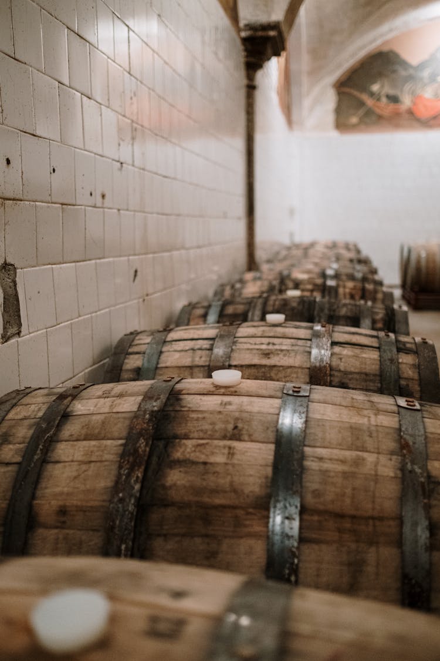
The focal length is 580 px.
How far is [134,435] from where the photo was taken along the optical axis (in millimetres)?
1636

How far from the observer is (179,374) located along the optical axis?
268 cm

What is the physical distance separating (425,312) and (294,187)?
17.7 feet

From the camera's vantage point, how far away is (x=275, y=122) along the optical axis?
988cm

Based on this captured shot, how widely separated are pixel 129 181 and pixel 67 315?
1.04 m

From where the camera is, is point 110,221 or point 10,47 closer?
point 10,47

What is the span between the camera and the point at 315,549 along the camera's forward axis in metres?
1.40

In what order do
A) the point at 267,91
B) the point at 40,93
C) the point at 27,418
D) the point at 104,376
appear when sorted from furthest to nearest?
the point at 267,91, the point at 104,376, the point at 40,93, the point at 27,418

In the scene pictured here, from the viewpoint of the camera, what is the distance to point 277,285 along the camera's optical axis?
14.9 feet

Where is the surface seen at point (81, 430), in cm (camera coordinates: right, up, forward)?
(-41, -30, 171)

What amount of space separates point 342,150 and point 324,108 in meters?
1.08

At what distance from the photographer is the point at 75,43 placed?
2.56 m

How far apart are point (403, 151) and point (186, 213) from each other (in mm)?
10587

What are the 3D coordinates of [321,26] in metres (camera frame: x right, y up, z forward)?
(2.00, 5.97, 11.33)

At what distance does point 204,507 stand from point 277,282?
323 cm

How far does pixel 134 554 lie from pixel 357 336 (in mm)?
1605

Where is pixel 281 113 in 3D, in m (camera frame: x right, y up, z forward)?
(1.18, 4.14, 11.02)

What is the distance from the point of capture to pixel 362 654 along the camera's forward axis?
2.52ft

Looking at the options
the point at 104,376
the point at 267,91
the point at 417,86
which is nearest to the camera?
the point at 104,376

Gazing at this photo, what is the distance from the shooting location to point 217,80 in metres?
5.40

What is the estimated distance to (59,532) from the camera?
1.51 metres

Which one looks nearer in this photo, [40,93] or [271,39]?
[40,93]

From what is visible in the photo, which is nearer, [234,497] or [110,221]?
[234,497]
